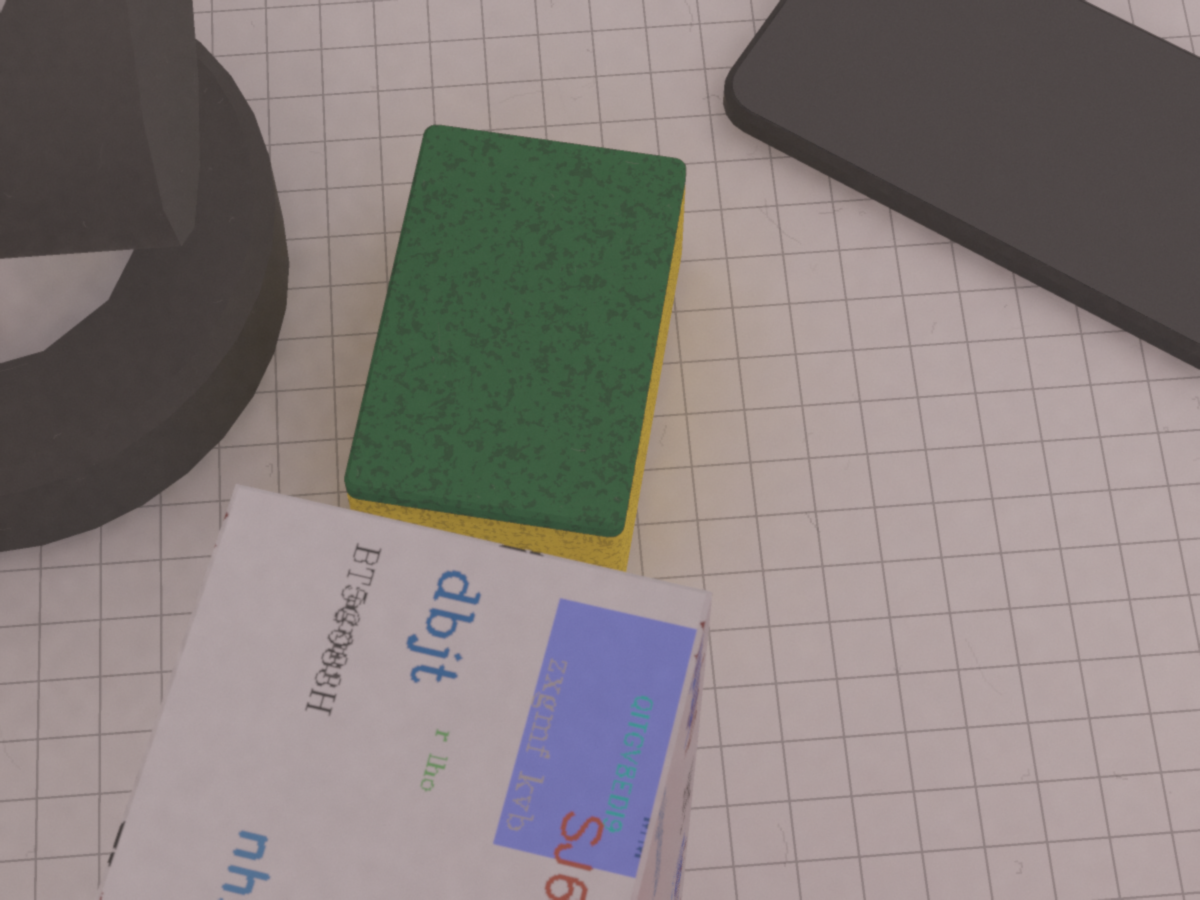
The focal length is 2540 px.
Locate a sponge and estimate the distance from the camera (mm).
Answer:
(522, 343), 523 mm

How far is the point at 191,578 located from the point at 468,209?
98 millimetres

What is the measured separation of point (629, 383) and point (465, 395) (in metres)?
0.034

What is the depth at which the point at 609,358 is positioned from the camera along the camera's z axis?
0.521 meters

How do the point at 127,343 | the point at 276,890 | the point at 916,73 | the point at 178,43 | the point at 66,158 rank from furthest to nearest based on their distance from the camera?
1. the point at 916,73
2. the point at 127,343
3. the point at 178,43
4. the point at 66,158
5. the point at 276,890

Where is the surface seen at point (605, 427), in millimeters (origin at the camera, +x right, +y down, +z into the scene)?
(1, -5, 515)

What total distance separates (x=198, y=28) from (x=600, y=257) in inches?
5.23

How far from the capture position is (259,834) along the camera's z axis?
0.335 metres

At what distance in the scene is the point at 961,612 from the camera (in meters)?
0.538

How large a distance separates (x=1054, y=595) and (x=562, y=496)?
11.1 centimetres

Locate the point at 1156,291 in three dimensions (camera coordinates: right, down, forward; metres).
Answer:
(0.123, -0.035, 0.562)

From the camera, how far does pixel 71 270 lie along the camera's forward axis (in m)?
0.513

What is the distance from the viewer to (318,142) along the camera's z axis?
1.932 feet

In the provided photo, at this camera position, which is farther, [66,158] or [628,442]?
[628,442]

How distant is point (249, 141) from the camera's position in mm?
549

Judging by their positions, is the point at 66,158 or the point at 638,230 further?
the point at 638,230

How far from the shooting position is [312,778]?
1.110ft

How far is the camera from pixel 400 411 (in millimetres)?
516
